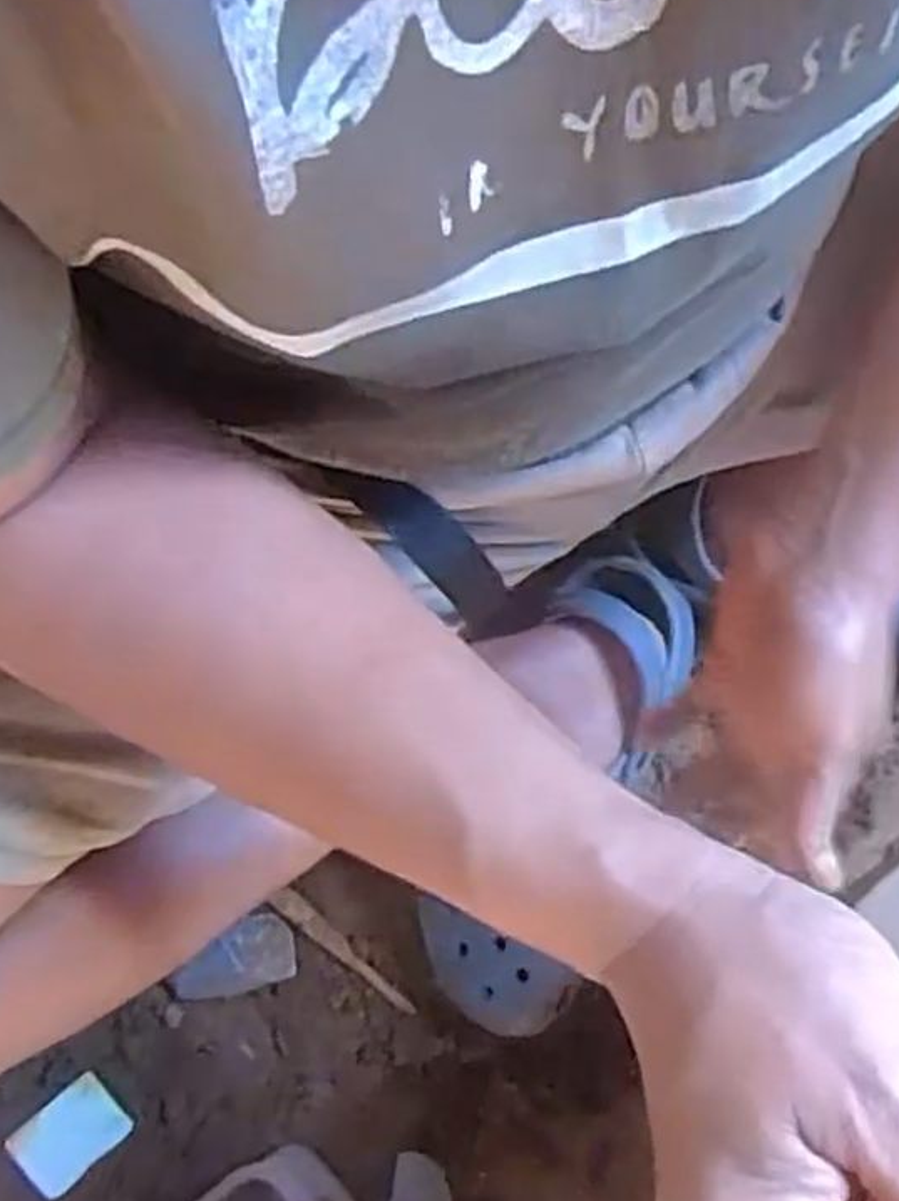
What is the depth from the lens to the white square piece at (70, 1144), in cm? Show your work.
Edges: (23, 1178), (114, 1096)
Physical size across the line of sight ≈ 7.5 cm
Size in the image = √((114 - 23)² + (1178 - 1096)²) = 122 px
Focal length ≈ 1110 px
Depth = focal length × physical size / size in the image = 1110 × 7.5 / 122 = 68.2 cm
